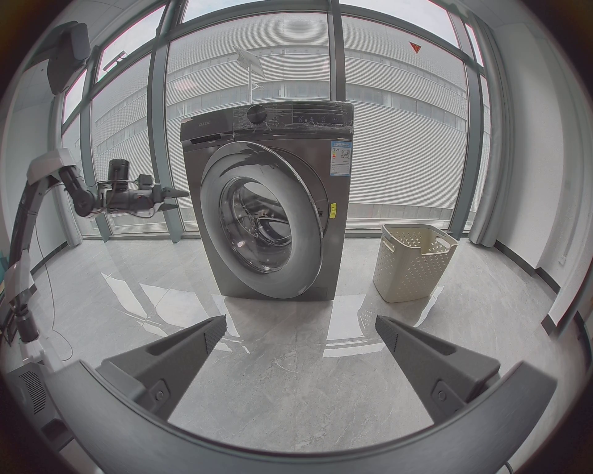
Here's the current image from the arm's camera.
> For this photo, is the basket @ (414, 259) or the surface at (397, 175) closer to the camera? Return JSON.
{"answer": "basket @ (414, 259)"}
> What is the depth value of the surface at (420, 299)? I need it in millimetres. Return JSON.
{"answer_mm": 721}
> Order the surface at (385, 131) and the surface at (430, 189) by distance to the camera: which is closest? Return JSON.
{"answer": "surface at (385, 131)"}
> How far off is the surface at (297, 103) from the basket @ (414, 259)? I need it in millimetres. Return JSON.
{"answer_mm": 727}
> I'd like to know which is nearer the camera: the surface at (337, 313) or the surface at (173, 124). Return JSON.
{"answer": "surface at (337, 313)"}
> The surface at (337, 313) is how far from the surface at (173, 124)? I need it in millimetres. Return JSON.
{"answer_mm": 1836}
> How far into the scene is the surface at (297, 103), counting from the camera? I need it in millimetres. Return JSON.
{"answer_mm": 394}
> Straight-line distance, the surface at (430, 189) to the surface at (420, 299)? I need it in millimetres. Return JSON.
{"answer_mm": 1107}
